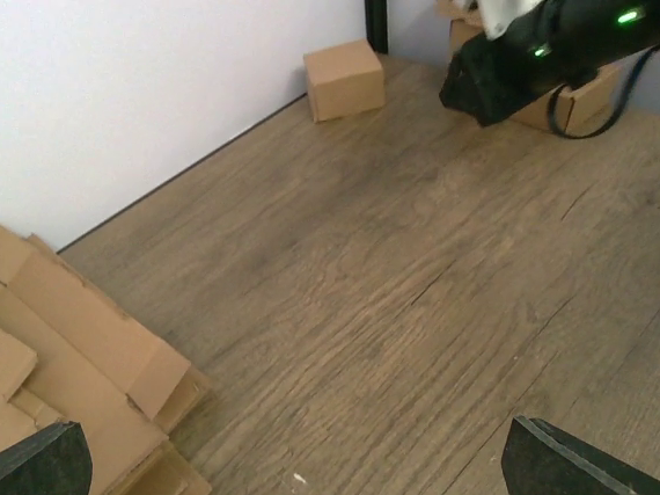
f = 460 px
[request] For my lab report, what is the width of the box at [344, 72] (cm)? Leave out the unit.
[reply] 10.8
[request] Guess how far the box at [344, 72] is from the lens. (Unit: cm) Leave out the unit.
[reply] 64.7
